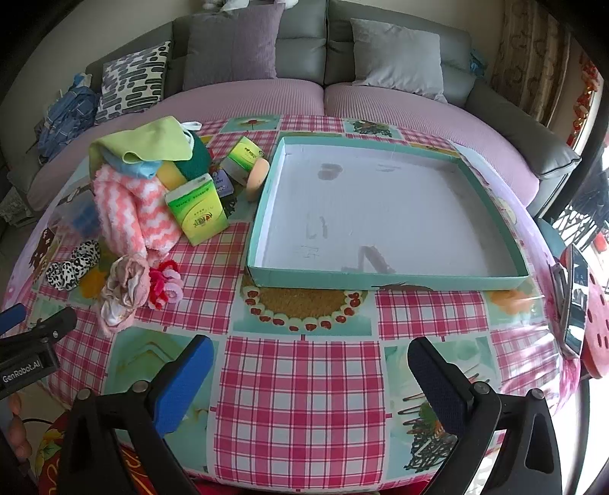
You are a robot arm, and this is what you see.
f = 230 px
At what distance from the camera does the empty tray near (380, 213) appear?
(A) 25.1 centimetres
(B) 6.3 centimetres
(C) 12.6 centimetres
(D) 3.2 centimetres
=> A
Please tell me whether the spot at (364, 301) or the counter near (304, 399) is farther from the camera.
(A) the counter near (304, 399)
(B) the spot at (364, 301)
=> B
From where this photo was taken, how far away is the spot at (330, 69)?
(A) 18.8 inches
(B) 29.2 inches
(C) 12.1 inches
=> B
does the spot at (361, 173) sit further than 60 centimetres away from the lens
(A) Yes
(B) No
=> B
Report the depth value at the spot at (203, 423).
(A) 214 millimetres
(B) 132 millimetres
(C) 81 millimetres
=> B
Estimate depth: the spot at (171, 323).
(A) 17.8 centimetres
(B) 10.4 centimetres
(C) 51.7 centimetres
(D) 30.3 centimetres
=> A
